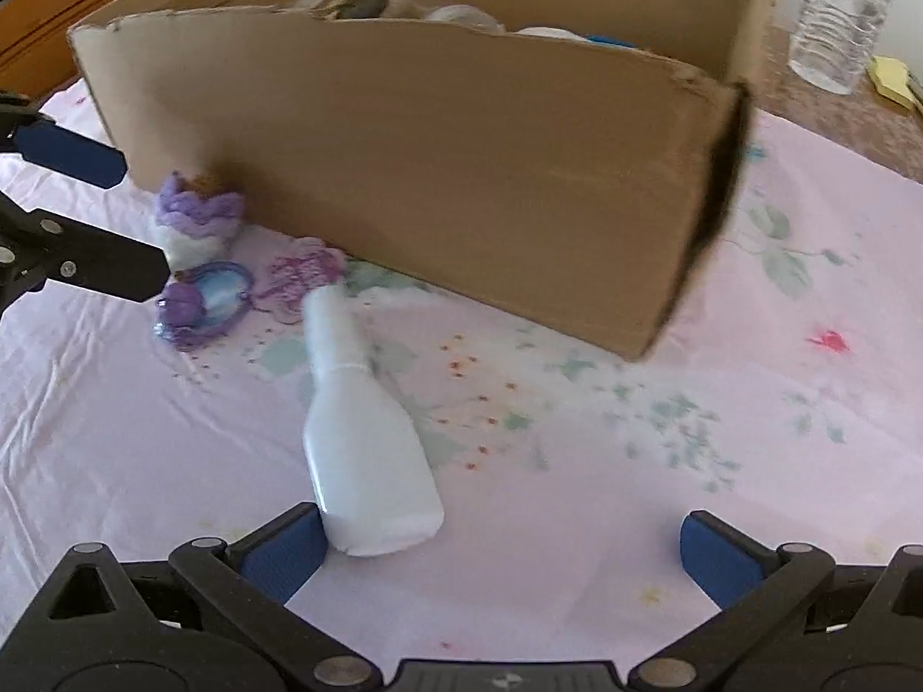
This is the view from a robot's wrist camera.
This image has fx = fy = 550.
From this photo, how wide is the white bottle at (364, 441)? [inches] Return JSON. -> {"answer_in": 1.2}
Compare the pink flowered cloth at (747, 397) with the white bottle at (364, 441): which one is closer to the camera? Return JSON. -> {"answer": "white bottle"}
